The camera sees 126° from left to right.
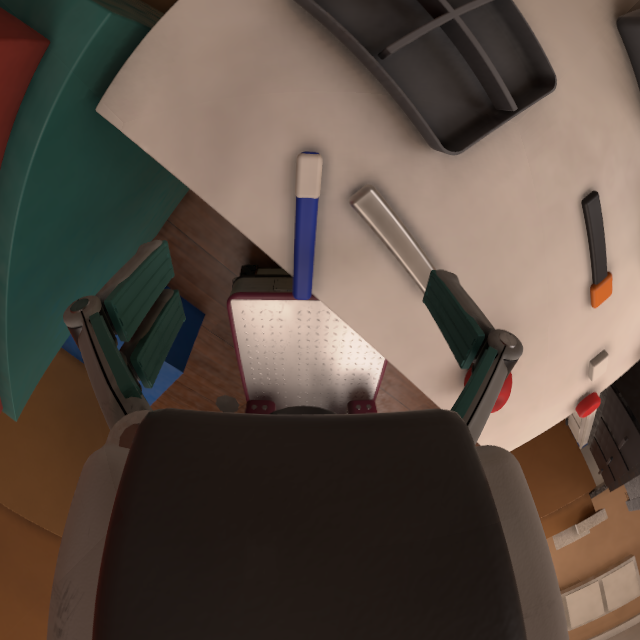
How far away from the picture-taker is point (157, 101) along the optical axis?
0.113m

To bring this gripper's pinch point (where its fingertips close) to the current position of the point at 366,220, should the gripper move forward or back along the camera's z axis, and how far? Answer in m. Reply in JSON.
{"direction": "forward", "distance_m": 0.032}

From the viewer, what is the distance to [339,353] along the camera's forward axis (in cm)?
96.8

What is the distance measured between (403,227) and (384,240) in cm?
1.4

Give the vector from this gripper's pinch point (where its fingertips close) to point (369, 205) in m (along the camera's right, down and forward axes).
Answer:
(0.037, -0.048, 0.025)

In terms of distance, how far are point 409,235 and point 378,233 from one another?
0.066 feet

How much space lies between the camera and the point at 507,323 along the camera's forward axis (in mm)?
230

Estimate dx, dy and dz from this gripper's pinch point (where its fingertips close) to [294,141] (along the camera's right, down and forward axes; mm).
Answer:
(-6, -80, 7)

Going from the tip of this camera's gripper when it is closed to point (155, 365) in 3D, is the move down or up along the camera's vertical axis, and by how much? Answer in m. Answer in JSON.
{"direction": "down", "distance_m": 0.037}

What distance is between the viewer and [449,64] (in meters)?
0.105

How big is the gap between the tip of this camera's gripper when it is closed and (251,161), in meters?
0.078

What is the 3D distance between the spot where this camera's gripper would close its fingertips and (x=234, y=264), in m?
0.940

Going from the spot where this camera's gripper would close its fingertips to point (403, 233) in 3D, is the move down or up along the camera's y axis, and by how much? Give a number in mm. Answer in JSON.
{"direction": "up", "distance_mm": 35}

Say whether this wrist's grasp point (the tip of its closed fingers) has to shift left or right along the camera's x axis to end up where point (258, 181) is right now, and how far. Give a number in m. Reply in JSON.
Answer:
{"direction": "left", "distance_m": 0.027}

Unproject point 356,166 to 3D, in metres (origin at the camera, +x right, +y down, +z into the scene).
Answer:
(0.021, -0.087, 0.149)

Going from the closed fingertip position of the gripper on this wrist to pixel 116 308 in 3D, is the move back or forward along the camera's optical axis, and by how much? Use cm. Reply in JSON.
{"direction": "back", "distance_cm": 5.3}

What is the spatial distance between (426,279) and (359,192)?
0.251 feet

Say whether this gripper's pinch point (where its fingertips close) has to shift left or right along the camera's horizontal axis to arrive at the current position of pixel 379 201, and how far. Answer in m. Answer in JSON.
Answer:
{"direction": "right", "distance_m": 0.042}

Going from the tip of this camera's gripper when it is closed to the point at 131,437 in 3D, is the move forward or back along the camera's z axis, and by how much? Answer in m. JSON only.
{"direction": "back", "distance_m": 0.089}

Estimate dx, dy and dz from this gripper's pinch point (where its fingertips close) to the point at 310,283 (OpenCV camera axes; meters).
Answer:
(0.002, -0.006, 0.058)
